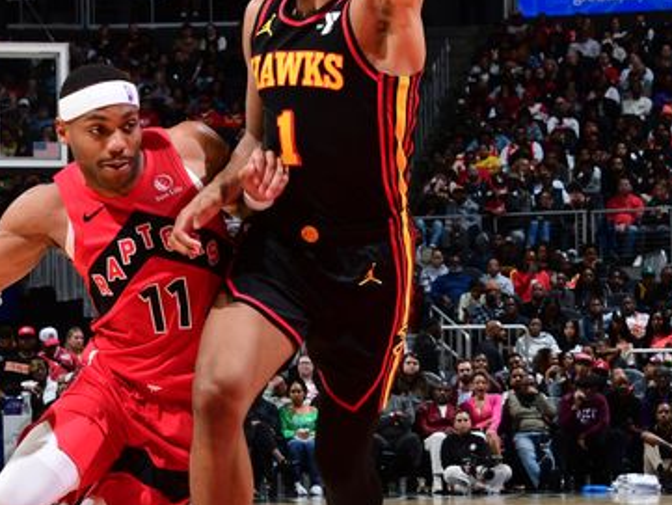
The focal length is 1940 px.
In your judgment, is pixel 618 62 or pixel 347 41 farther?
pixel 618 62

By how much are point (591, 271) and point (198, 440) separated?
17.7 metres

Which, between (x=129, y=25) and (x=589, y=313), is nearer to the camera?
(x=589, y=313)

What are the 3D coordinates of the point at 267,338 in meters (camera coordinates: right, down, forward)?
(-0.19, 0.23, 5.33)

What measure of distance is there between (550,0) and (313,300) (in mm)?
26779

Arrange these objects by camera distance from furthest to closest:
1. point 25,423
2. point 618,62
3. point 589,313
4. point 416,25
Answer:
point 618,62 → point 589,313 → point 25,423 → point 416,25

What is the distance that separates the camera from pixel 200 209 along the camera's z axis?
5323 mm

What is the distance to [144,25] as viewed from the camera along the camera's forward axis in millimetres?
30397

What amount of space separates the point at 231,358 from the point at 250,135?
0.81m

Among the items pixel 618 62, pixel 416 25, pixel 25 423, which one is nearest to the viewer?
pixel 416 25

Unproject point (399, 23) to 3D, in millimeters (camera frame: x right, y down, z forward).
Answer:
(169, -615, 5257)

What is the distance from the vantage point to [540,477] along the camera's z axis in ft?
62.3

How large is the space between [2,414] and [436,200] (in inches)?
330

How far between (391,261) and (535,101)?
23.4 metres

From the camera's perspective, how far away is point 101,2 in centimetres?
3047

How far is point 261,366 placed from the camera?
5293 millimetres

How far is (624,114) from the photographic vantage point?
91.4 feet

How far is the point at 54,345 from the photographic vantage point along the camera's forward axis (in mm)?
20000

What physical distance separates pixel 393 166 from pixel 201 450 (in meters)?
0.97

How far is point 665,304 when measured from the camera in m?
22.1

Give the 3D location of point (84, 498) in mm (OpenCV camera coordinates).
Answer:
(-729, 714, 5604)

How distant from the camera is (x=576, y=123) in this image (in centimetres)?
2768

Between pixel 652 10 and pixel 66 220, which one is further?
pixel 652 10
